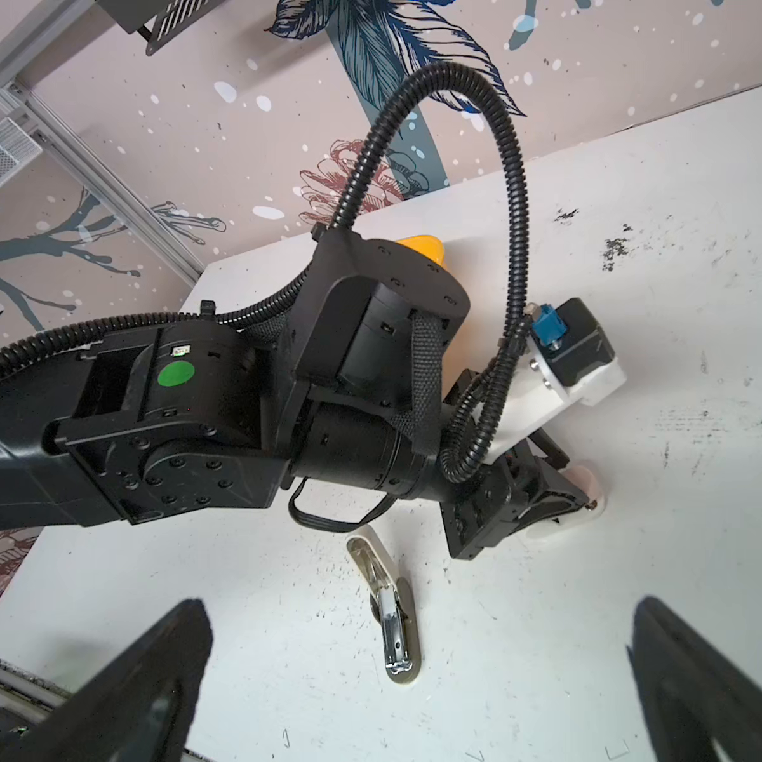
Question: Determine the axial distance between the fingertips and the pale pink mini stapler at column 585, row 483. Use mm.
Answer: 182mm

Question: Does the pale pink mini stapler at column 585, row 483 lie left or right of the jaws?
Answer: right

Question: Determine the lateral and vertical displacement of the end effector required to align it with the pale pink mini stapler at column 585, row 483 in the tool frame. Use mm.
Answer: 124mm right, 119mm down

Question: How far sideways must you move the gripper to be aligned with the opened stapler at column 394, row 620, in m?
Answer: 0.018m left

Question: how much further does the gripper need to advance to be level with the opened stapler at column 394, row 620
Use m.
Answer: 0.154m

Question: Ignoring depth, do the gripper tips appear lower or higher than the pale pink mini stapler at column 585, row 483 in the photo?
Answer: lower

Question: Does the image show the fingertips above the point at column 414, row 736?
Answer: yes

